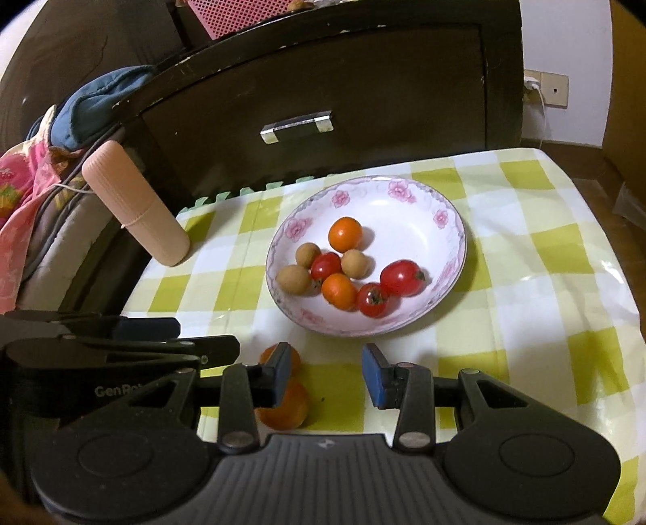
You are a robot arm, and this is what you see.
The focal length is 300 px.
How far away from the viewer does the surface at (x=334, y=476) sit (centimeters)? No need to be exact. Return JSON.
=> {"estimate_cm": 5}
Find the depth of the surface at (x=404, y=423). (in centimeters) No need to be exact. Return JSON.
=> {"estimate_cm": 6}
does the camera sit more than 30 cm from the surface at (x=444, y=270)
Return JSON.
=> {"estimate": false}
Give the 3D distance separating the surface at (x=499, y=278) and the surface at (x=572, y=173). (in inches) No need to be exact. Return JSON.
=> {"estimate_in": 30}
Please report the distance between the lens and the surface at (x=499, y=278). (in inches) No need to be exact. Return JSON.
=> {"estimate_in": 9}
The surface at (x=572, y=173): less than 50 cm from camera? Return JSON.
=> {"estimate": false}
